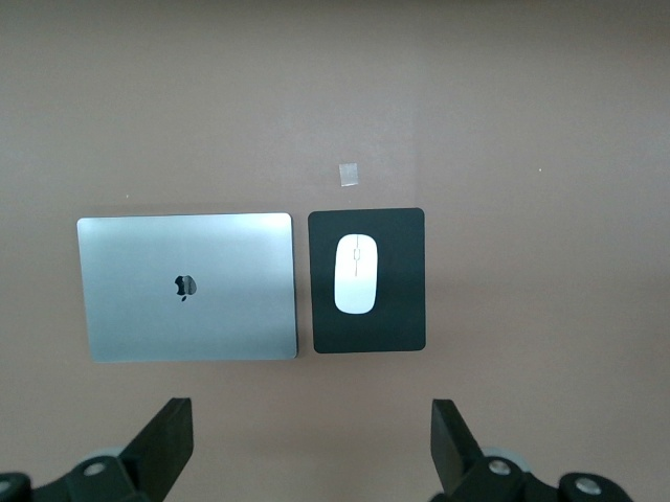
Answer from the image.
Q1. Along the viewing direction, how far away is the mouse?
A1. 580 millimeters

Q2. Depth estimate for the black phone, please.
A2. This image doesn't seem to have a black phone in it.

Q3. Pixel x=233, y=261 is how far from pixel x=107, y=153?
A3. 234 millimeters

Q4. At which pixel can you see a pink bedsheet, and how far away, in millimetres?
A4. I can't tell, because I don't see any pink bedsheet.

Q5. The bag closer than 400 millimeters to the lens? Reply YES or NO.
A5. I'd need a view that shows the bag, and this one doesn't.

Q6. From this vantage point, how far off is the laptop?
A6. 576 millimeters

